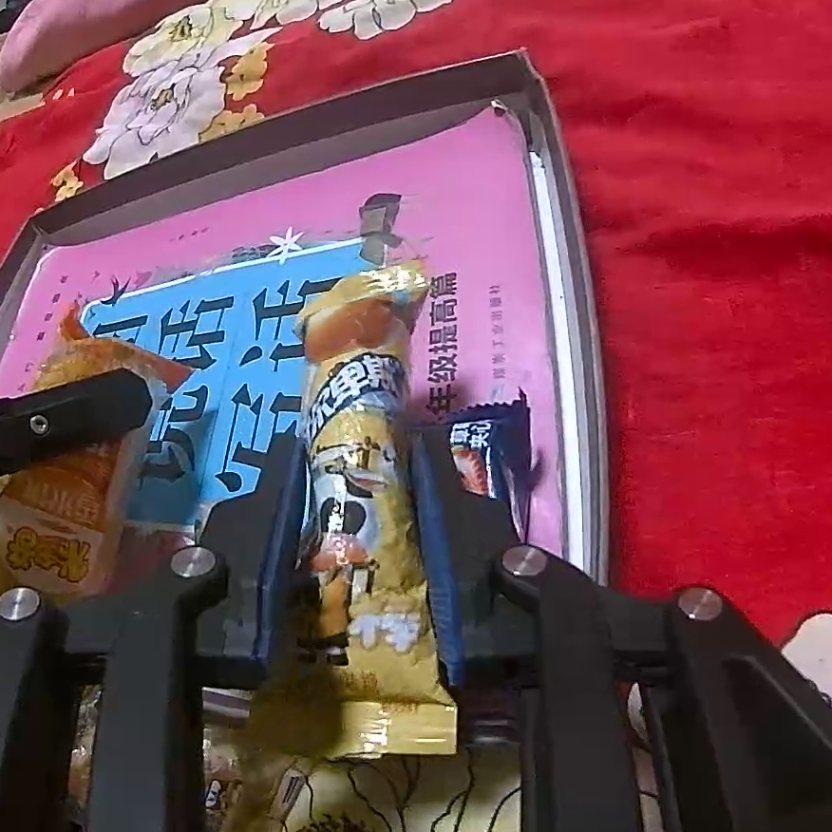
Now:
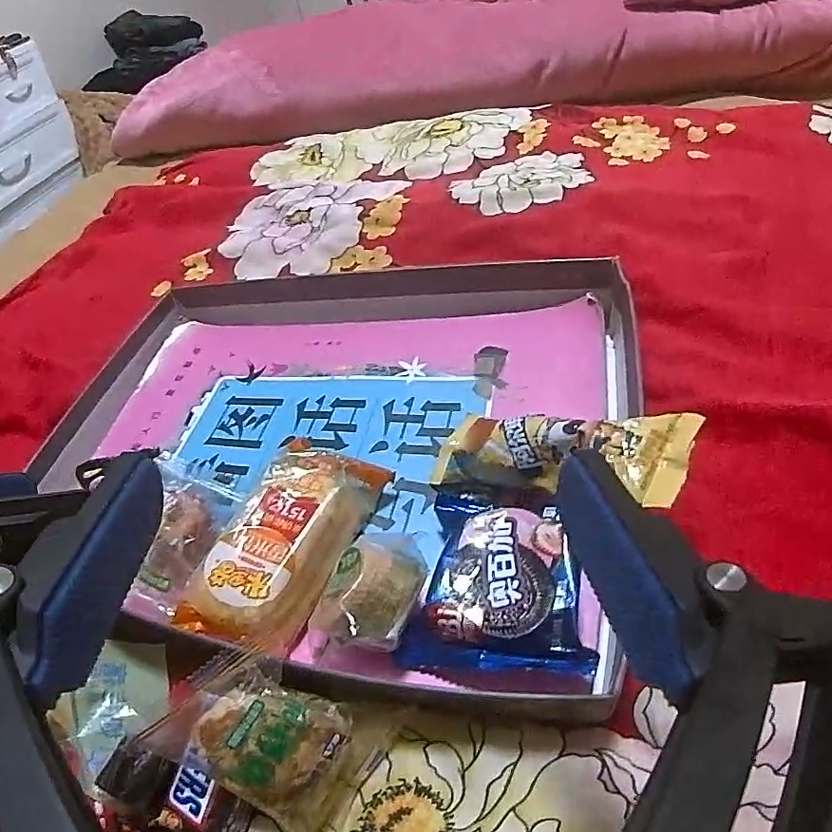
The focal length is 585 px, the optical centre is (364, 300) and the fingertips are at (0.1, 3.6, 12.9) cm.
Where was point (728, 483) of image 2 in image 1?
[738, 339]
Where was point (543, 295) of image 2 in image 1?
[438, 116]
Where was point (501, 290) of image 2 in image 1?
[384, 120]
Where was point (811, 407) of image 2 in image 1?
out of view
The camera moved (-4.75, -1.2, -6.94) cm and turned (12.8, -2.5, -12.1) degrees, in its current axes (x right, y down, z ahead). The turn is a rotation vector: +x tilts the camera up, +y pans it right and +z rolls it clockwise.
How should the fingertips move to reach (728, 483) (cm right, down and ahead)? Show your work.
In image 1: (738, 339)
Lens distortion: too large to triangulate
Estimated depth: about 19.4 cm
Right of the camera: about 14.7 cm
Down from the camera: about 7.4 cm
Offset = (right, down, depth) - fingertips = (14.7, 7.4, 19.4) - (0.1, 3.6, 12.9) = (14.6, 3.8, 6.5) cm
Would closing now pinch that exact spot? no
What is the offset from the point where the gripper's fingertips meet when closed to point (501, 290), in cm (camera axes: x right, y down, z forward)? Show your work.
In image 1: (384, 120)
Lens distortion: small
Corrected for the turn = (384, 120) rotated by (-12.8, 2.5, 12.1) degrees = (431, 265)
Shift in x = 431 - 501 = -70 px
Pixels from centre = 431 - 364 = 67 px
Depth = (focal length * move right - pixels from centre * move ahead) / shift = (585 * (-4.75) - 67 * (-6.94)) / (-70) = (-2778.75 - (-464.98)) / (-70) = -2313.77 / (-70) = 33.1 cm
Right of the camera: about 7.9 cm
Down from the camera: about -0.6 cm
Offset = (right, down, depth) - fingertips = (7.9, -0.6, 33.1) - (0.1, 3.6, 12.9) = (7.8, -4.2, 20.2) cm
Would closing now pinch that exact spot? no
